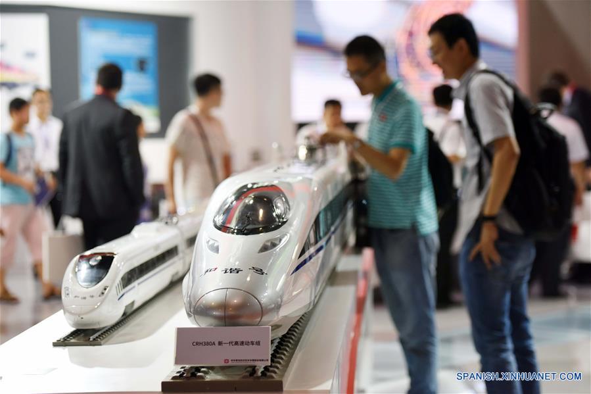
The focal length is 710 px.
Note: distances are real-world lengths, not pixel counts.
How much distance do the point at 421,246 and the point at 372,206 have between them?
0.93 feet

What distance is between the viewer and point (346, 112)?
795 cm

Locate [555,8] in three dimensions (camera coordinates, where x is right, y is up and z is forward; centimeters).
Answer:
(307, 223, 838)

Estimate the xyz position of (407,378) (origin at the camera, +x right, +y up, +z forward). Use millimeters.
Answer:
(652, -1052, 4102)

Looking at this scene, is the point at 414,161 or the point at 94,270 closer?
the point at 94,270

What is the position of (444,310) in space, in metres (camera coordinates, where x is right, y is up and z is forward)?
(1.23, -0.94, 5.88)

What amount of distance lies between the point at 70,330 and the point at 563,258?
531 cm

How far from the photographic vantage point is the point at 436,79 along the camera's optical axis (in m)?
8.12

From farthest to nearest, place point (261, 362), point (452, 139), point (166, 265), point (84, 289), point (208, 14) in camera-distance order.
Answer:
point (208, 14) → point (452, 139) → point (166, 265) → point (84, 289) → point (261, 362)

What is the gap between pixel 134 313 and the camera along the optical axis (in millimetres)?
2508

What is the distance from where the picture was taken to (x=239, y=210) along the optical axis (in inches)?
84.8

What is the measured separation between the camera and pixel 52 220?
6969 millimetres

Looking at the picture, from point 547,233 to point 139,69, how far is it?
5914 mm

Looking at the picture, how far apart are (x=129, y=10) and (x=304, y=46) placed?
192 centimetres

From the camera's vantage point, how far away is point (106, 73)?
4051 mm

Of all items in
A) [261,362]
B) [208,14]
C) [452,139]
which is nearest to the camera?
[261,362]

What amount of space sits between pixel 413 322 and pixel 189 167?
2237mm

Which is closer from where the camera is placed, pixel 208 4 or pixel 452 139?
pixel 452 139

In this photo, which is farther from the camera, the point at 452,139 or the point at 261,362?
the point at 452,139

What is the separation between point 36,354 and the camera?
2100mm

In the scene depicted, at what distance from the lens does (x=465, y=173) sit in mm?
2875

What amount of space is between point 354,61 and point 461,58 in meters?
0.44

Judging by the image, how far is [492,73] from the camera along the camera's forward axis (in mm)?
2678
